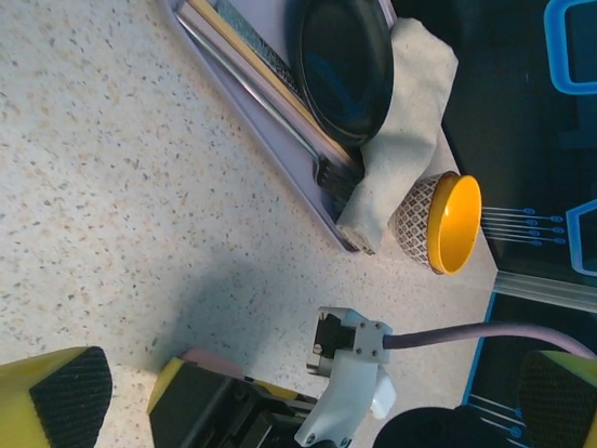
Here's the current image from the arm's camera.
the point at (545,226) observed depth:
0.705 m
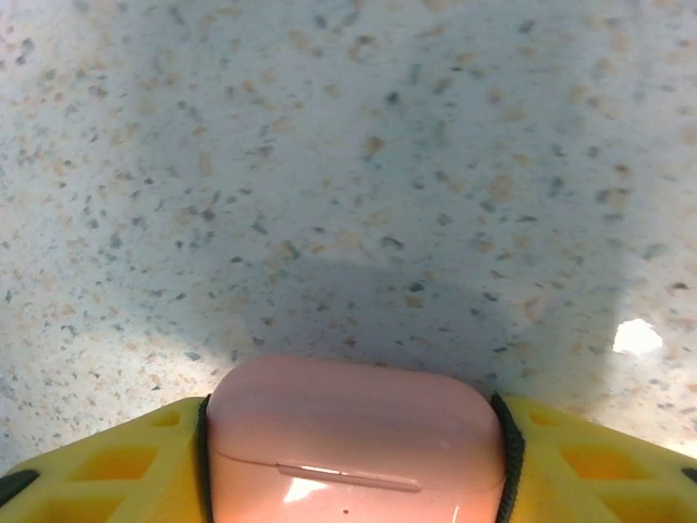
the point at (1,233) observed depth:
0.115 m
